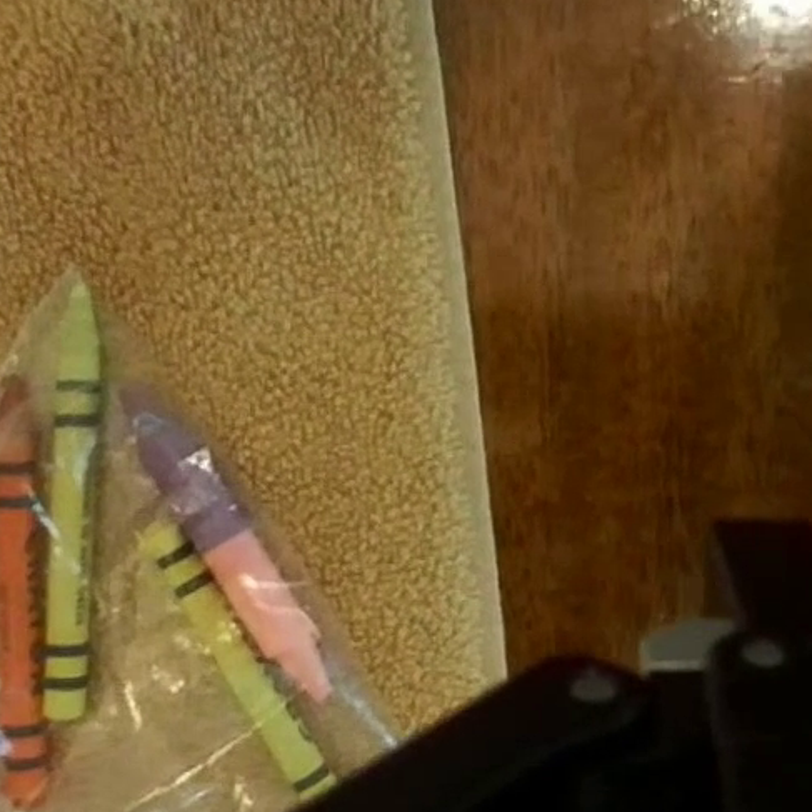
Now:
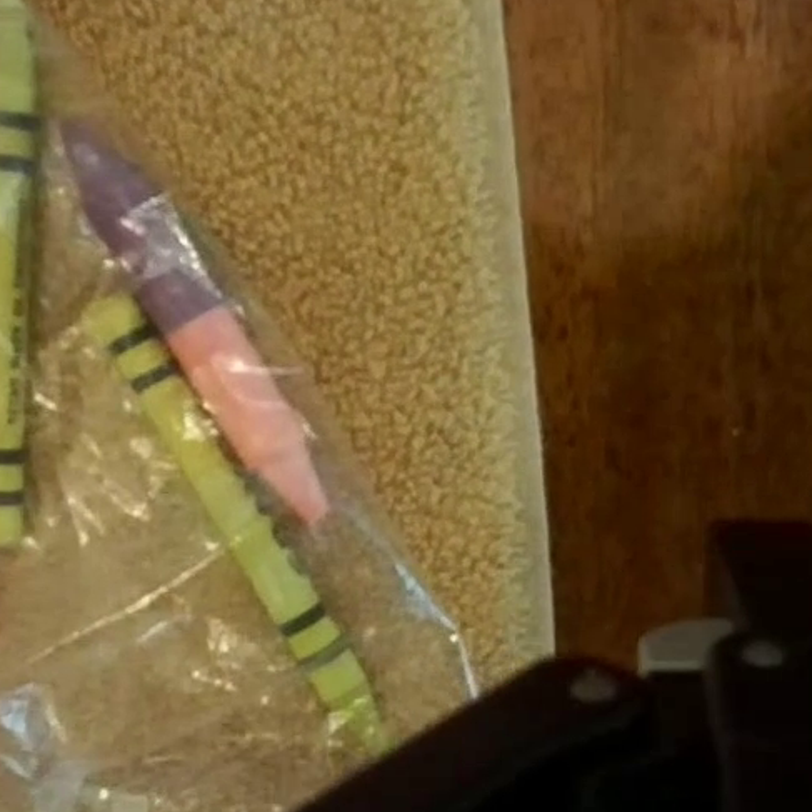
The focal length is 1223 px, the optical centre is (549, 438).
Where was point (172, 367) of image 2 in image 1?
[208, 577]
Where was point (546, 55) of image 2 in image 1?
[503, 321]
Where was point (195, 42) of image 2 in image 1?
[225, 321]
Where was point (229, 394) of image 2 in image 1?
[253, 603]
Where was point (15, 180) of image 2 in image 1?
[84, 435]
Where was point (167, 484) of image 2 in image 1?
[204, 677]
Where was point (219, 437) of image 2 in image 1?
[245, 637]
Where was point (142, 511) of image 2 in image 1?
[184, 693]
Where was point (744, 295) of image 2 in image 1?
[666, 506]
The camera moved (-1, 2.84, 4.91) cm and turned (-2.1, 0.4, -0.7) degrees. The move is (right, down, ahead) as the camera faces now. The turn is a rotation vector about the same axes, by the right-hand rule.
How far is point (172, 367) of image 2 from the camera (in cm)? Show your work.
In image 1: (208, 577)
Lens distortion: small
With the camera's turn undone = (208, 577) rotated by (2.1, -0.4, 0.7) degrees = (199, 528)
Shift in y = 528 − 367 = 161 px
Pixels from centre = 528 − 438 = 90 px
Depth = (focal length × move down − pixels from centre × move ahead) ÷ shift = (1223 × 2.84 − 90 × 4.91) ÷ 161 = (3473.32 − 441.9) ÷ 161 = 3031.42 ÷ 161 = 18.8 cm
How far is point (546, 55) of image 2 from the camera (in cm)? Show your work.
In image 1: (503, 321)
Lens distortion: small
With the camera's turn undone = (503, 321) rotated by (2.1, -0.4, 0.7) degrees = (496, 275)
Shift in y = 275 − 55 = 220 px
Pixels from centre = 275 − 438 = -163 px
Depth = (focal length × move down − pixels from centre × move ahead) ÷ shift = (1223 × 2.84 − (-163) × 4.91) ÷ 220 = (3473.32 − (-800.33)) ÷ 220 = 4273.65 ÷ 220 = 19.4 cm
